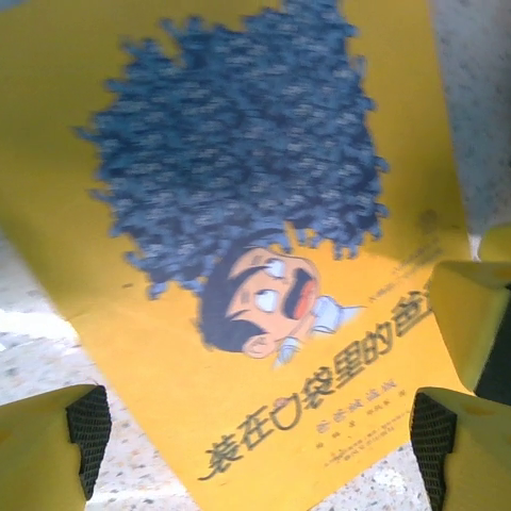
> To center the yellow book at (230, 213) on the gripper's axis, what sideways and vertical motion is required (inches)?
left: 0.4, then up: 0.9
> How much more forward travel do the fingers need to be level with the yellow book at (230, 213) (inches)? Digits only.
2.3
